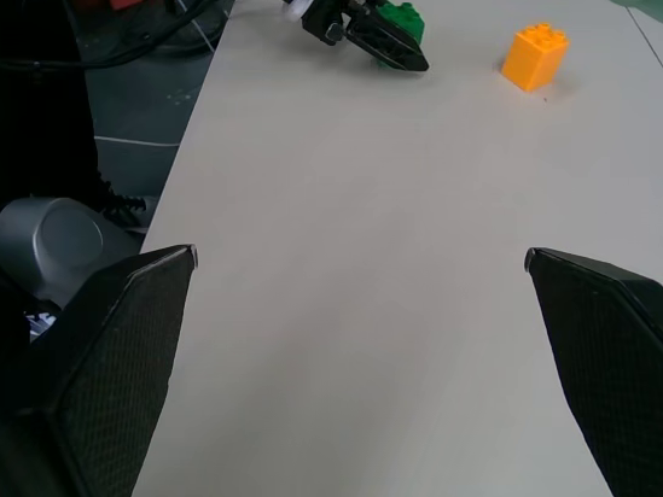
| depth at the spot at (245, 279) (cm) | 26.6 |
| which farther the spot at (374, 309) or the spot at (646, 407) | spot at (374, 309) |
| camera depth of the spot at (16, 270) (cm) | 37.5 |
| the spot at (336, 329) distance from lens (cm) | 24.9 |
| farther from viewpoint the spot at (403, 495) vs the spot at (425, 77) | spot at (425, 77) |
